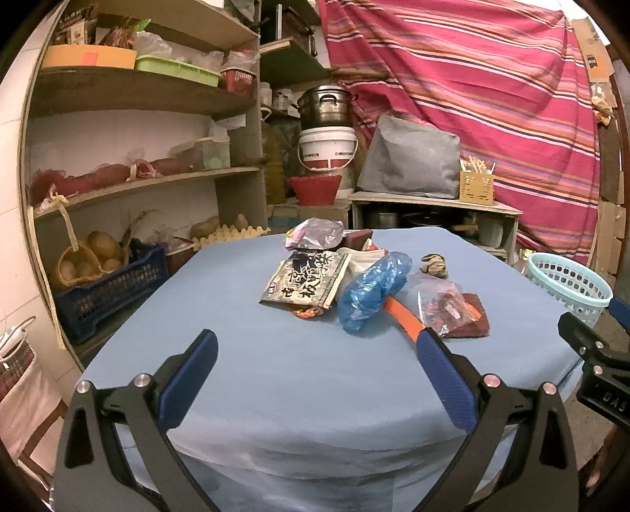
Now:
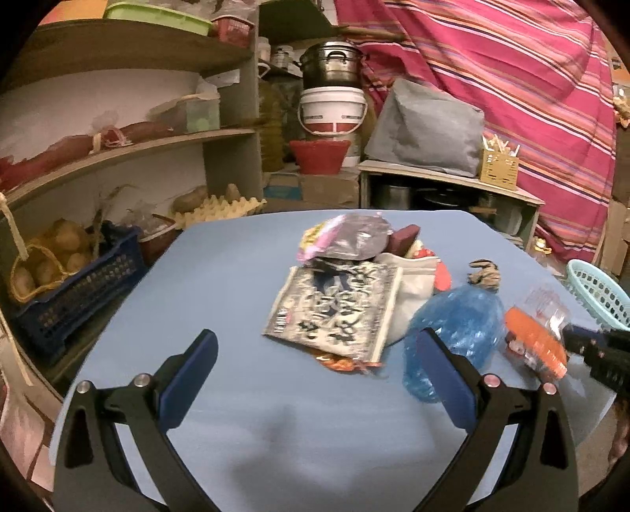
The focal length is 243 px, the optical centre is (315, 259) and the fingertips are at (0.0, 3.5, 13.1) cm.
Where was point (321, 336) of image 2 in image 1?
[294, 294]
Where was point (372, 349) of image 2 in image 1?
[325, 299]
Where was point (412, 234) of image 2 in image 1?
[364, 234]
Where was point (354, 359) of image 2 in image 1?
[313, 305]
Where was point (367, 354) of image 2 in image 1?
[321, 301]
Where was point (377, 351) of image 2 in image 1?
[328, 300]
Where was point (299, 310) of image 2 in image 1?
[283, 282]
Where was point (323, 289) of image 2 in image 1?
[298, 269]
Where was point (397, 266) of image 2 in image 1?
[348, 253]
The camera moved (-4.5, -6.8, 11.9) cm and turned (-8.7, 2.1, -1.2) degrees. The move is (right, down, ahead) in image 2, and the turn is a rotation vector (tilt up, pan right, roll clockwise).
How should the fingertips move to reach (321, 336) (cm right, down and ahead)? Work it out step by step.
Match in image 1: (294, 294)
Lens distortion: small
Corrected for the turn = (294, 294) rotated by (8.7, -2.1, 1.2) degrees = (285, 256)
Shift in y = 256 - 336 = -80 px
Pixels from centre = 256 - 259 = -3 px
Depth = (focal length · move down - pixels from centre · move ahead) / shift = (243 · (-6.8) - (-3) · 11.9) / (-80) = (-1652.4 - (-35.7)) / (-80) = -1616.7 / (-80) = 20.2 cm
Right of the camera ≈ 0.5 cm
Down from the camera ≈ 6.6 cm
From the fingertips = (right, down, depth) - fingertips = (0.5, 6.6, 20.2) - (0.0, 3.5, 13.1) = (0.5, 3.1, 7.1) cm
Between the fingers? no
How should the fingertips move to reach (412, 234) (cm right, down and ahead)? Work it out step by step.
Match in image 1: (364, 234)
Lens distortion: too large to triangulate
Depth by eye ≈ 25.9 cm
Right of the camera ≈ 11.0 cm
Down from the camera ≈ -2.8 cm
From the fingertips = (right, down, depth) - fingertips = (11.0, -2.8, 25.9) - (0.0, 3.5, 13.1) = (11.0, -6.3, 12.8) cm
Between the fingers? no
